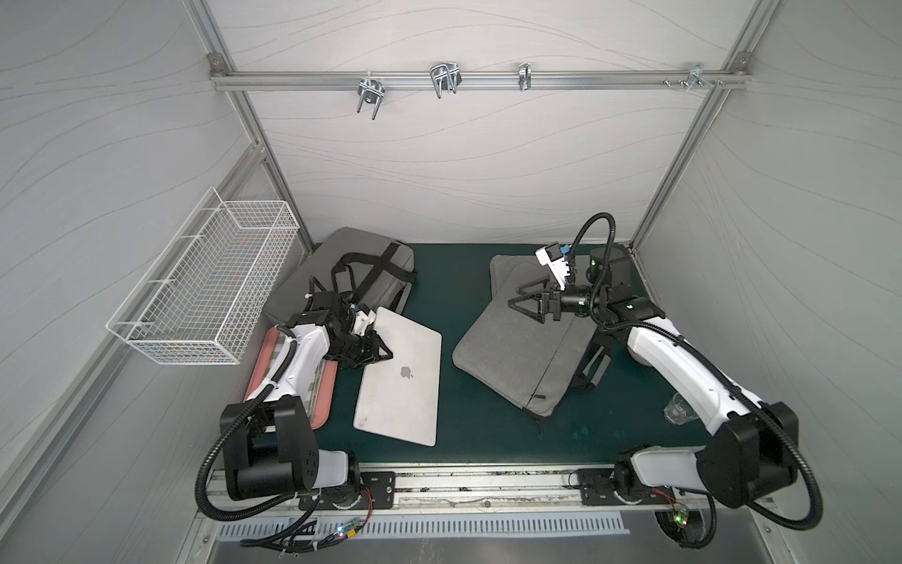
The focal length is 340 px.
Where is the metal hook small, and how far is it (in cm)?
(525, 78), 79.8 cm
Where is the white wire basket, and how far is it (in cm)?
(206, 295), 70.5 cm
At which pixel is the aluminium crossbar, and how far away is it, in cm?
(219, 79), 77.8 cm
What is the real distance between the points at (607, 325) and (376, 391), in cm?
51.1
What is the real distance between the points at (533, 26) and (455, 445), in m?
0.97
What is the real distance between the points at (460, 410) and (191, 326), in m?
0.62
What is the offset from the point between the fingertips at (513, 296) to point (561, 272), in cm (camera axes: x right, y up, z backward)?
8.6, 5.1, 5.8
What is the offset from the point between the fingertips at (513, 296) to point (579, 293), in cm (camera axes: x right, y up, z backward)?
12.0, 0.9, 6.8
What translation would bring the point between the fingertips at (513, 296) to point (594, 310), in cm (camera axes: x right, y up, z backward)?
13.0, -2.0, 11.3
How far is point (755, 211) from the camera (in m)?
0.79
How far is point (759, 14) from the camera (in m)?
0.73
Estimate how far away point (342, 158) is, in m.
1.00
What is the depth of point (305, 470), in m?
0.43
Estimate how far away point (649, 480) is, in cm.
62.1
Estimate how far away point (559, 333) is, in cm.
94.7
